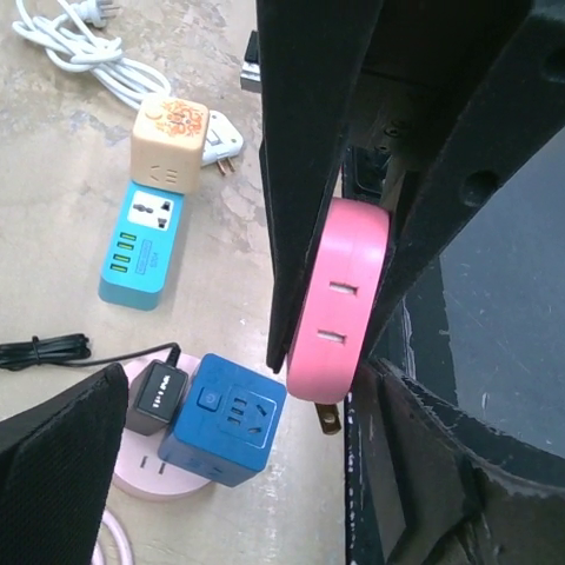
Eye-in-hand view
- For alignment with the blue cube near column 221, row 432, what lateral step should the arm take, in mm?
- 24 mm to the left
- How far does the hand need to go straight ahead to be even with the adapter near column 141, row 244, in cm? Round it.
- 22 cm
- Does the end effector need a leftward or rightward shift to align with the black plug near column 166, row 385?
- left
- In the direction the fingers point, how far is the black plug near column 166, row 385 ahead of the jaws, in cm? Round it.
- 8 cm
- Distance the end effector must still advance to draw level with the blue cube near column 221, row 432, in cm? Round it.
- 5 cm
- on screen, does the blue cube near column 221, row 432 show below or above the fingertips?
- below
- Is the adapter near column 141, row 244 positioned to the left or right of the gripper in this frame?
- left
